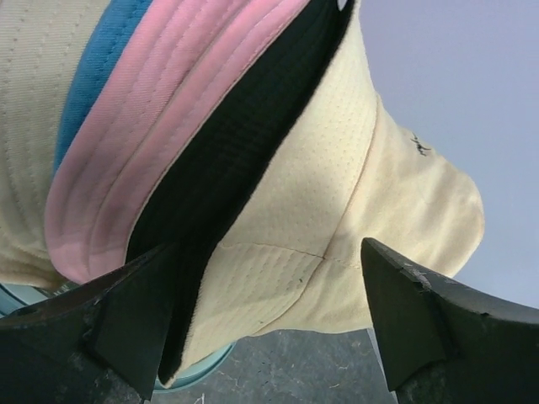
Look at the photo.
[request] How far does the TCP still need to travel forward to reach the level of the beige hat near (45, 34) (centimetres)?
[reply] ~2.8 cm
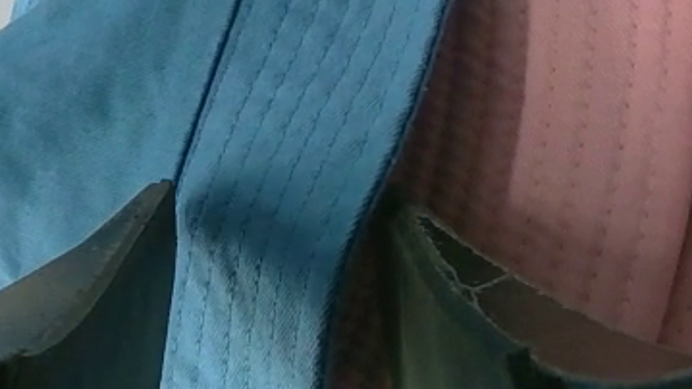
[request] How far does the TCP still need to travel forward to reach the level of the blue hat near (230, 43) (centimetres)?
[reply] ~3.0 cm
